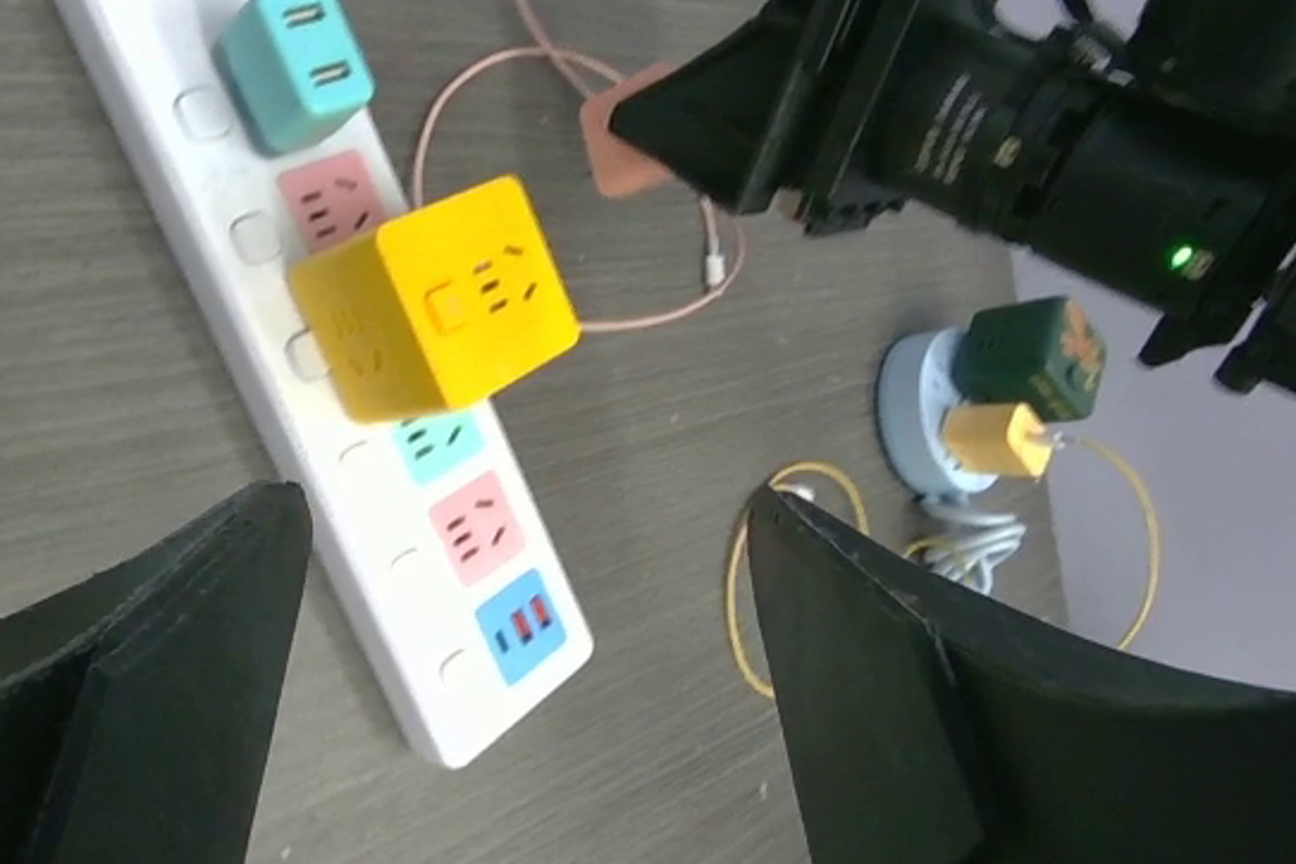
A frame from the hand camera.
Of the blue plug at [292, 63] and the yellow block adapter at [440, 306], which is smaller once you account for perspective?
blue plug
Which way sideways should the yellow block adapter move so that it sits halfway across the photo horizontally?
right
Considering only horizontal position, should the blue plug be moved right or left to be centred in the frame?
right
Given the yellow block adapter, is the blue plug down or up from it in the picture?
up
